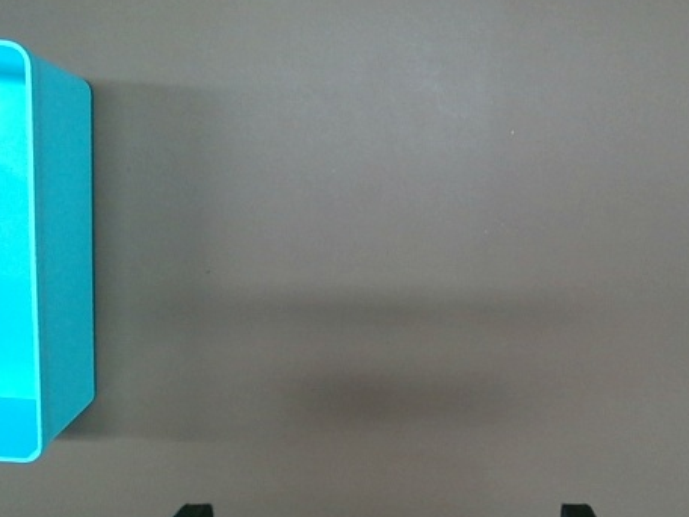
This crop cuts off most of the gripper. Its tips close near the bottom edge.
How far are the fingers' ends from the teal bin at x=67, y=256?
438 millimetres
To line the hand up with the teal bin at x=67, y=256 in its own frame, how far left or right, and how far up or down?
left: 288 millimetres; up: 64 millimetres
